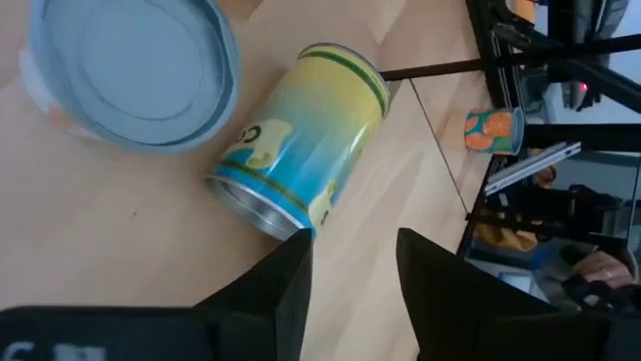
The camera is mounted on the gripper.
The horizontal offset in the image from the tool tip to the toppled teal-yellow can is 2 centimetres left.
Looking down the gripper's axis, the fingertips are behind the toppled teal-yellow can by 6 centimetres.
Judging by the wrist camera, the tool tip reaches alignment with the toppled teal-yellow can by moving up.
